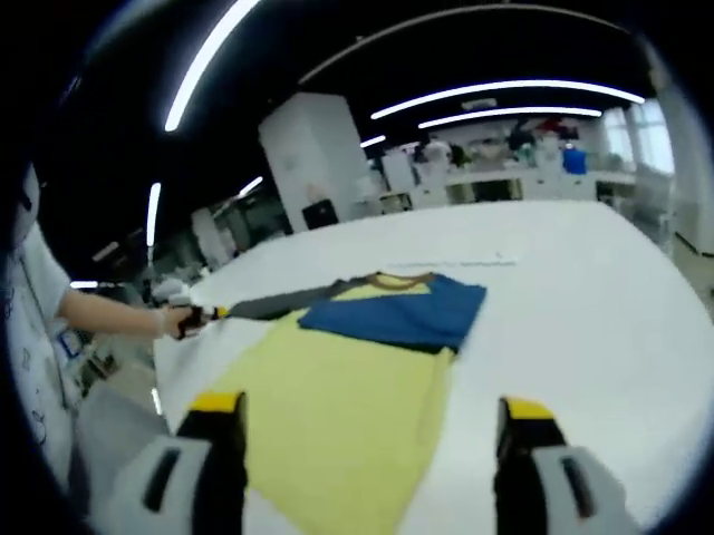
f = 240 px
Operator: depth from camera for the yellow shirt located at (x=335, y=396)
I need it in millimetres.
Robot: 253 mm.
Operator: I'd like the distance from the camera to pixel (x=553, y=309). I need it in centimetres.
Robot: 24.7 cm.
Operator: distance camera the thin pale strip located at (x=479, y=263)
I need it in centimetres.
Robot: 43.8 cm.
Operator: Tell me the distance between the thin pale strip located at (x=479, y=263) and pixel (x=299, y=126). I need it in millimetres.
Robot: 3126 mm.
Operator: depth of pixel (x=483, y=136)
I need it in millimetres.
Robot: 4368 mm.
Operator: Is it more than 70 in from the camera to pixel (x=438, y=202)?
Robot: Yes.
